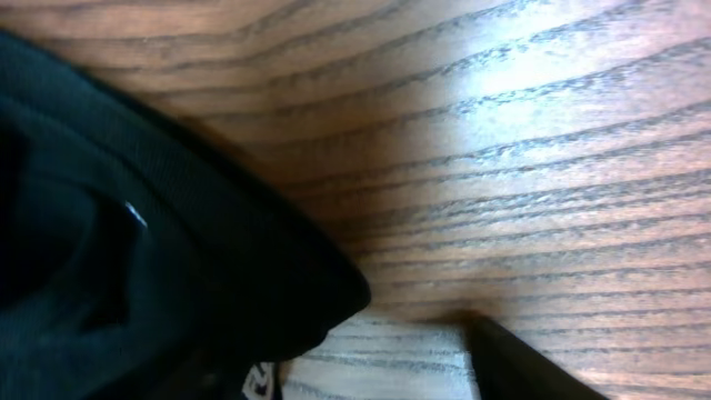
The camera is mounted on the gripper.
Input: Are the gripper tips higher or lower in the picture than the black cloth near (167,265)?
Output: The gripper tips are lower in the picture.
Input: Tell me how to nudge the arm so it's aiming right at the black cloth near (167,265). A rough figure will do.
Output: Left: 5 centimeters; up: 1 centimeter.
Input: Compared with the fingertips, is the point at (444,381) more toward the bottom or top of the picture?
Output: The point at (444,381) is closer to the bottom edge than the fingertips.
